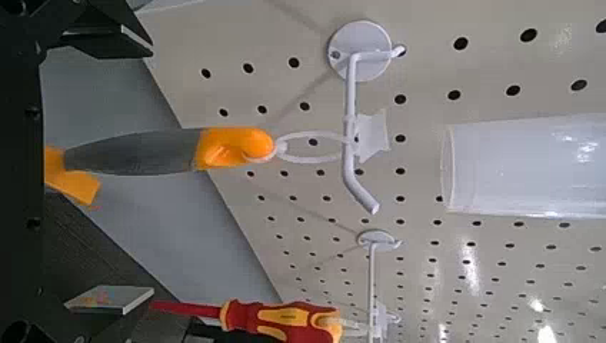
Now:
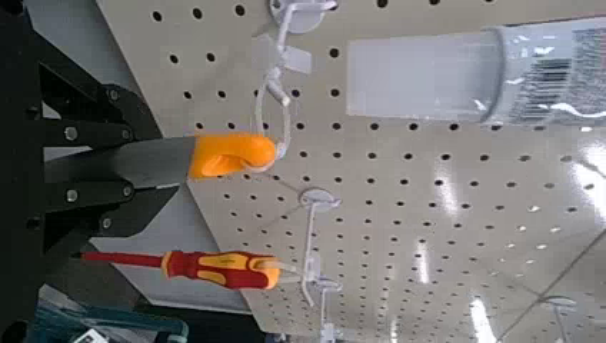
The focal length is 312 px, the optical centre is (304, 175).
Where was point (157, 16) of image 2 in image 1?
[206, 73]
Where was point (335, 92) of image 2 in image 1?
[400, 138]
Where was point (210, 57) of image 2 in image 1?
[262, 110]
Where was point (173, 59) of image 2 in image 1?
[223, 112]
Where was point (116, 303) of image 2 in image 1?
[172, 324]
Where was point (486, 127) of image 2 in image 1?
hidden
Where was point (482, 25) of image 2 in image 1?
[591, 59]
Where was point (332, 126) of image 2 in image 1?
[395, 171]
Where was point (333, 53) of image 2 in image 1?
[399, 99]
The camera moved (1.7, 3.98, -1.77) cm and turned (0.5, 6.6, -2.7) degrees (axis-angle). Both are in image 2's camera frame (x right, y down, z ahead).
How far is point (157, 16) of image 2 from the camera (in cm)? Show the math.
In image 1: (206, 73)
Lens distortion: small
Corrected for the turn = (206, 73) rotated by (-0.5, -6.6, 2.7) degrees = (170, 66)
Parallax in y = 66 - 16 = 50 px
Pixels from centre = 66 - 175 = -109 px
Depth = (focal length × move down - pixels from centre × move ahead) / parallax = (312 × 3.98 - (-109) × (-1.77)) / 50 = (1241.76 - 192.93) / 50 = 1048.83 / 50 = 21.0 cm
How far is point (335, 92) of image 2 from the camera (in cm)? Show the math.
In image 1: (400, 138)
Lens distortion: small
Corrected for the turn = (400, 138) rotated by (-0.5, -6.6, 2.7) degrees = (363, 145)
Parallax in y = 145 - 92 = 53 px
Pixels from centre = 145 - 175 = -30 px
Depth = (focal length × move down - pixels from centre × move ahead) / parallax = (312 × 3.98 - (-30) × (-1.77)) / 53 = (1241.76 - 53.1) / 53 = 1188.66 / 53 = 22.4 cm
